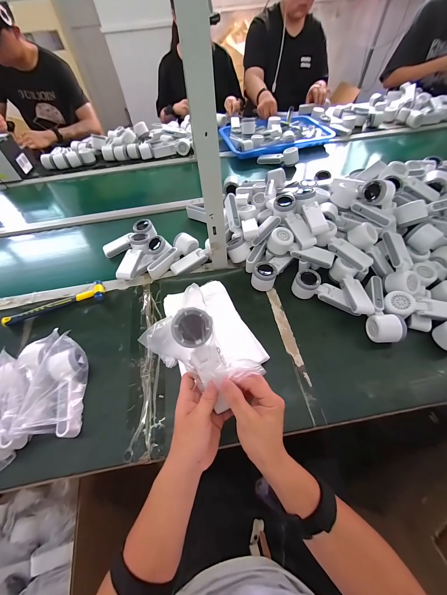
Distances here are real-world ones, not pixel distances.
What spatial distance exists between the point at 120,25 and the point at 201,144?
2.070 m

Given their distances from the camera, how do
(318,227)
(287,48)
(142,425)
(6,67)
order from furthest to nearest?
1. (287,48)
2. (6,67)
3. (318,227)
4. (142,425)

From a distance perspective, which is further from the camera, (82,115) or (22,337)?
(82,115)

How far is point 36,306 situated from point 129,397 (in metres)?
0.371

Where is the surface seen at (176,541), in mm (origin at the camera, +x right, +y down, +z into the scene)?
(-61, 319, 307)

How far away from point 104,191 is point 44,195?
518mm

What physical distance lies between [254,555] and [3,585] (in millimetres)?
559

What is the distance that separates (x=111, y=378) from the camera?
19.77 inches

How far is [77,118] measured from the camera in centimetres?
129.0

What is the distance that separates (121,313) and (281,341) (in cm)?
39.7

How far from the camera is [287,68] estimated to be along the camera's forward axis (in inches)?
56.92

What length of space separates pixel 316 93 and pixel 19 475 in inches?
71.95

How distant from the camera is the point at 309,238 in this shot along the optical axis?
578 mm

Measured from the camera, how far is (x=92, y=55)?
1.940 metres

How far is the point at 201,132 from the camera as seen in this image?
38.4cm

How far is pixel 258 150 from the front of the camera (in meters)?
1.011

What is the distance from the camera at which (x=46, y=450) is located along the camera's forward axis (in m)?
0.443

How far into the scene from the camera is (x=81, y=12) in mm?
1710

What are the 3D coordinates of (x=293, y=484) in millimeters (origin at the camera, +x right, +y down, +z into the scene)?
(88, 235, 297)

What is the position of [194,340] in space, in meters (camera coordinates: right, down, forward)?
(-0.040, 0.060, 0.332)

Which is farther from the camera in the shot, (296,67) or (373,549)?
(296,67)

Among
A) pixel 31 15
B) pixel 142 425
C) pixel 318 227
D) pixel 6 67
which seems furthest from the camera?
pixel 31 15

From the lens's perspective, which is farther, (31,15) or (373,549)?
(31,15)
